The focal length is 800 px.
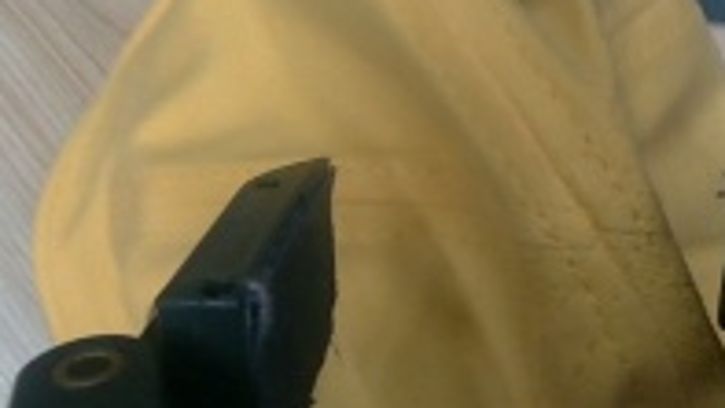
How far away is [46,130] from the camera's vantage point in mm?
220

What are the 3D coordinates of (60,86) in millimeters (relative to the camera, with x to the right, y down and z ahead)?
(-79, -31, 222)

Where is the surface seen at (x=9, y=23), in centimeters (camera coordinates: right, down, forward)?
(-9.3, -4.8, 22.2)

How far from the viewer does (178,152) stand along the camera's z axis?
0.418 feet

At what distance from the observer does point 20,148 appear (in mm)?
218

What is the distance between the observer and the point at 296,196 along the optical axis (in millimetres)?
91

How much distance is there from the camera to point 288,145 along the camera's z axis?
0.12 meters

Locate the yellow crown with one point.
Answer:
(230, 79)

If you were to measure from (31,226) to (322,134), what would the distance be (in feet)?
0.43

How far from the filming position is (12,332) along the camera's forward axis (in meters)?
0.21

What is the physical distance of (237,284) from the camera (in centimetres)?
7.3

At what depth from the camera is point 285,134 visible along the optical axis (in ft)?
0.39
